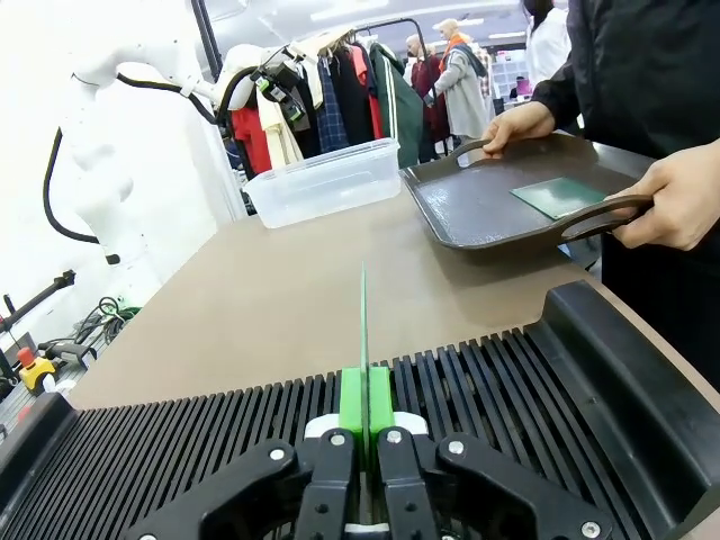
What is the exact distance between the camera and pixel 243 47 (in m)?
0.89

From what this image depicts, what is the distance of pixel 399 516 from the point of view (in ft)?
0.25

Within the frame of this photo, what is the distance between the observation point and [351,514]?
0.09 m

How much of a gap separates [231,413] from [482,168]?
0.52 m

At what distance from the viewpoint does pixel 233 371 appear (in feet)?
1.09

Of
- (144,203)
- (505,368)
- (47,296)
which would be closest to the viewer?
(505,368)

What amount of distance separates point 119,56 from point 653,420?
111.7cm

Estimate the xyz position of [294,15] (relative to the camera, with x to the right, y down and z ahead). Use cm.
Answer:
(-82.6, -329.9, 426.7)

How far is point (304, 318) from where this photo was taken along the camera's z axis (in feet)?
1.30

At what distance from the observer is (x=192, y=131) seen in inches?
73.44

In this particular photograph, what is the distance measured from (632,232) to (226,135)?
7.531 ft

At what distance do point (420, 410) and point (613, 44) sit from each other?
454mm

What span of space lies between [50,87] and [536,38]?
2.63m

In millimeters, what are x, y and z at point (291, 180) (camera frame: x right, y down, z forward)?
(-130, -190, 751)

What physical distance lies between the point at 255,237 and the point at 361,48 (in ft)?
4.64

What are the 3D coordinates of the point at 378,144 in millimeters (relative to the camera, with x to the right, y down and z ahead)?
(40, -306, 881)

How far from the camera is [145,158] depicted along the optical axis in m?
1.78

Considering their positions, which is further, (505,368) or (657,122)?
(657,122)

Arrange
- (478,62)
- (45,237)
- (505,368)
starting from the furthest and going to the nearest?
(478,62) → (45,237) → (505,368)

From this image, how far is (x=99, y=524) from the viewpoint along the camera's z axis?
178 millimetres

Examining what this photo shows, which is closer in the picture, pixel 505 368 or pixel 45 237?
pixel 505 368

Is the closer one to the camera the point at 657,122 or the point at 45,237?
the point at 657,122

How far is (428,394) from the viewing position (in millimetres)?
238
